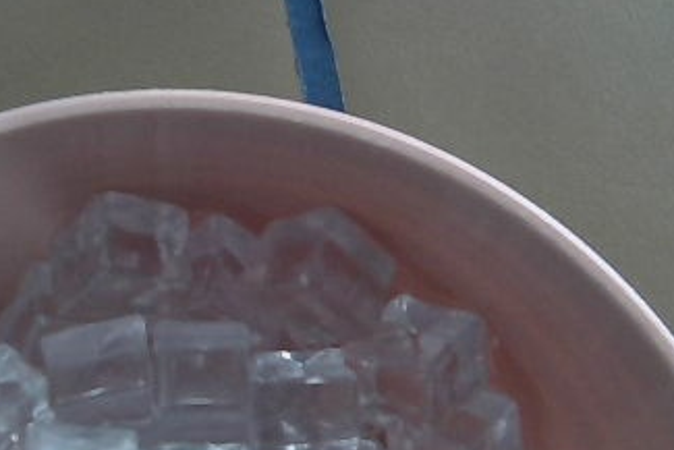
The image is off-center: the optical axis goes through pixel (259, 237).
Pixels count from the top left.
Please provide the camera-relative position of the ice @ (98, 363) as an (x, y, z) triple in cm, using the convention x right, y down, z forward.
Answer:
(-3.4, 2.7, 20.4)
